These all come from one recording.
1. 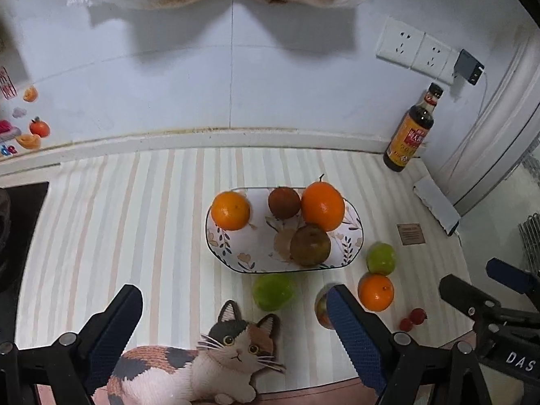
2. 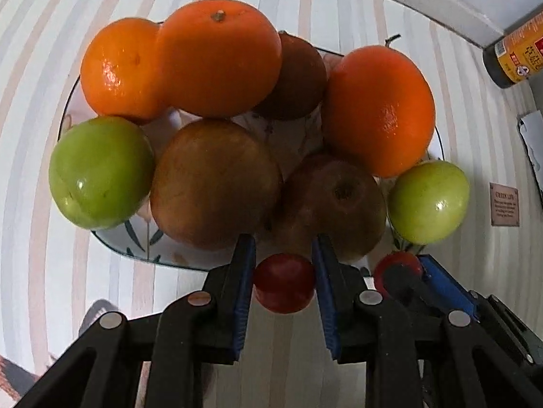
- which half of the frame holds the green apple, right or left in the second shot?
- left
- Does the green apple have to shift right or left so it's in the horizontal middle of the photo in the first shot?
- left
